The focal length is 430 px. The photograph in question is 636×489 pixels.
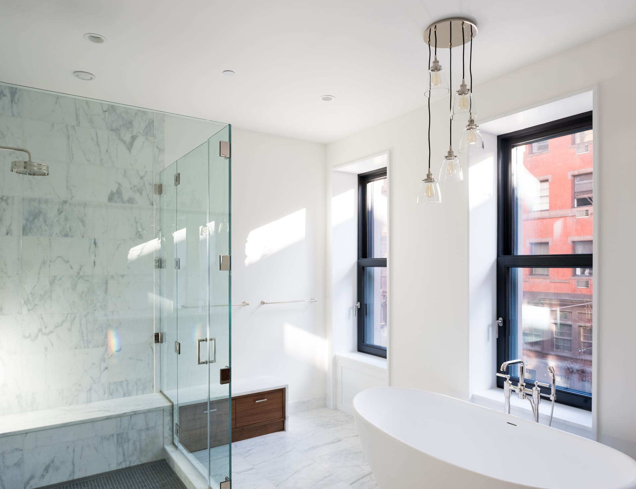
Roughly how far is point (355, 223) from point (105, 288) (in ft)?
8.83

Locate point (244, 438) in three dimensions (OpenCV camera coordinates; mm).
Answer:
(-600, 1588, 3506)

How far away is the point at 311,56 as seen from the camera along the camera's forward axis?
2.48 meters

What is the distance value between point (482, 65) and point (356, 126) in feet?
4.57

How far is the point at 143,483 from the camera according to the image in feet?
7.54

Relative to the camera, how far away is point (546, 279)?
284cm

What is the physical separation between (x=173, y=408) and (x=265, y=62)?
6.91 feet

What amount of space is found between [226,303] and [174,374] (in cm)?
56

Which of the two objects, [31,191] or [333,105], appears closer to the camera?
[31,191]

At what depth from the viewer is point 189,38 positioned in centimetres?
227

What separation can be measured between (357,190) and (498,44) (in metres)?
2.29

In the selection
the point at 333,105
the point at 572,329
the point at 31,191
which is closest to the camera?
the point at 31,191

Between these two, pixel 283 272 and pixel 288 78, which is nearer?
pixel 288 78

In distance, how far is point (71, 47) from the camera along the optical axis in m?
2.33

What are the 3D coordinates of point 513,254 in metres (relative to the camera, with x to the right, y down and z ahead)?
(1.39, 0.07, 3.05)

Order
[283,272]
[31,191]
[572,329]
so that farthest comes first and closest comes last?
[283,272], [572,329], [31,191]

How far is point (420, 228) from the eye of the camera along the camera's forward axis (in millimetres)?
3295

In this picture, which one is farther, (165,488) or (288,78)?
(288,78)

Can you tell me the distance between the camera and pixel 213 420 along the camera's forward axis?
2391 mm

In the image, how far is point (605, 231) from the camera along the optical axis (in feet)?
7.30

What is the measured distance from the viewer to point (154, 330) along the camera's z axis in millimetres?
2469

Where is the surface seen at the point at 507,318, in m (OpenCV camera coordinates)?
(1.35, 0.53, 3.04)

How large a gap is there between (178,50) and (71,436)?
6.91ft
